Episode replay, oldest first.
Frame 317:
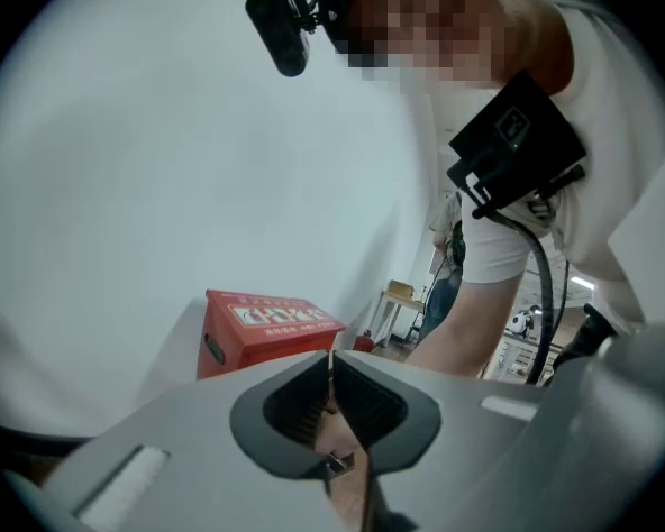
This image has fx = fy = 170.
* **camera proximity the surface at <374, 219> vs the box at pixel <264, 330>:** box at pixel <264, 330>
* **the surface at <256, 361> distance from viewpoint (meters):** 0.230
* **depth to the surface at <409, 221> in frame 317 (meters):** 1.574
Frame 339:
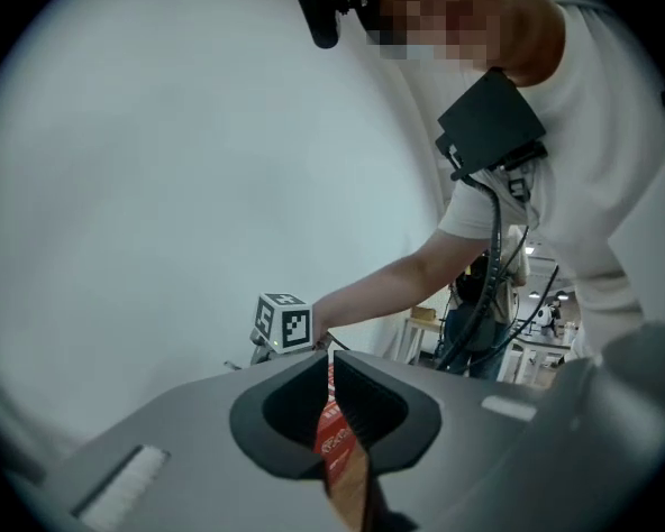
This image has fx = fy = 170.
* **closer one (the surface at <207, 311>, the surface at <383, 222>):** surface at <207, 311>
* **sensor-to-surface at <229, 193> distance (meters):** 0.320
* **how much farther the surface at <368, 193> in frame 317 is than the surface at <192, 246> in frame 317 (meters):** 0.511
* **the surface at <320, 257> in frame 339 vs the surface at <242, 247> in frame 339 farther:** surface at <320, 257> in frame 339
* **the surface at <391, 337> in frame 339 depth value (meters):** 1.064
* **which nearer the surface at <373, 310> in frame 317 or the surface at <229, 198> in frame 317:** surface at <229, 198> in frame 317
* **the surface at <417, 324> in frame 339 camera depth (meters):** 1.274
